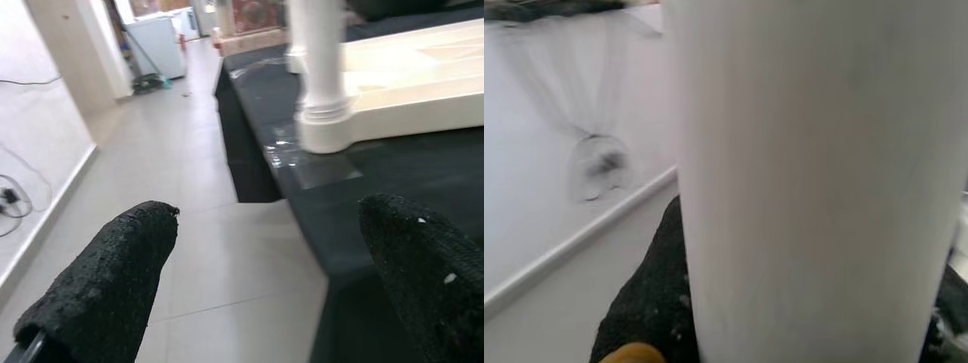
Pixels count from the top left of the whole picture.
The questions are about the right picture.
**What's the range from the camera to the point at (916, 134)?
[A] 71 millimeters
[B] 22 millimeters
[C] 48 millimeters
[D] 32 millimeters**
C

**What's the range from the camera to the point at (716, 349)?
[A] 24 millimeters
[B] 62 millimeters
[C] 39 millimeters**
B

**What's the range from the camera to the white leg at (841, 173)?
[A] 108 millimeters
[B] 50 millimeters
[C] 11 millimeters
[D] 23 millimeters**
B

